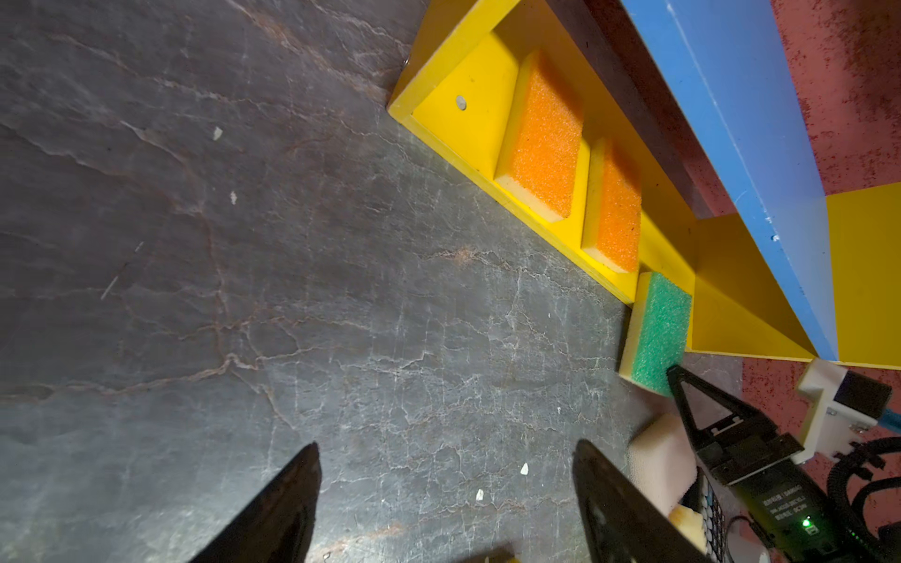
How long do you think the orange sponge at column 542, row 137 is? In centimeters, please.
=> 11.5
